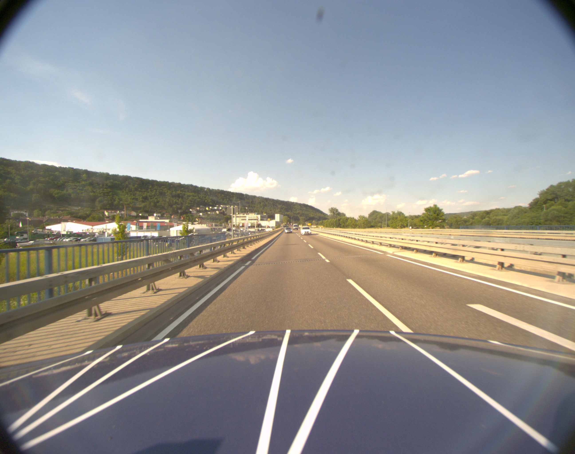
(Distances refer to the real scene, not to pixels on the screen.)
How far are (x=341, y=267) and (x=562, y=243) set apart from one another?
48.8 ft

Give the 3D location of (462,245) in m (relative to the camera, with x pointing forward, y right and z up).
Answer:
(8.82, 7.61, -0.72)

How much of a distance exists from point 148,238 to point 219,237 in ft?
207

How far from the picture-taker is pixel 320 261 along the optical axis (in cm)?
1087

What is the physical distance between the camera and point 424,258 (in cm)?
1016

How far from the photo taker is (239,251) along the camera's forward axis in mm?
12561

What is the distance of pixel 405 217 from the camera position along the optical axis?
62014mm

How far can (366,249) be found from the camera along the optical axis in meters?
14.9

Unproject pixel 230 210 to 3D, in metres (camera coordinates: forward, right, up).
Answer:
(15.75, -4.54, 1.49)

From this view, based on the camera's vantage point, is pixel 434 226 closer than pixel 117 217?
No

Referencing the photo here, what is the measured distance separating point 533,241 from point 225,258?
67.0ft

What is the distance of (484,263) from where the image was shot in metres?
6.26

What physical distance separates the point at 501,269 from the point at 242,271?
8.13 m

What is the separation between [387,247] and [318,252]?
462 cm

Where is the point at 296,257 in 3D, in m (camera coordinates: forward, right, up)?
(12.72, 0.49, -1.76)

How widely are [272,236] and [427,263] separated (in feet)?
87.5

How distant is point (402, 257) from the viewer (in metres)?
10.8

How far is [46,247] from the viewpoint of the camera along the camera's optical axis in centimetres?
4384

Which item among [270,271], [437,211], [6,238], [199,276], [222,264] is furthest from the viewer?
[437,211]

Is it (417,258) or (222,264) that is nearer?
(222,264)

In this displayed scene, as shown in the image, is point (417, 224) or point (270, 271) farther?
point (417, 224)

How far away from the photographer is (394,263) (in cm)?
959

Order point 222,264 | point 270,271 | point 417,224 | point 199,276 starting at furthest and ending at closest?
point 417,224
point 222,264
point 270,271
point 199,276
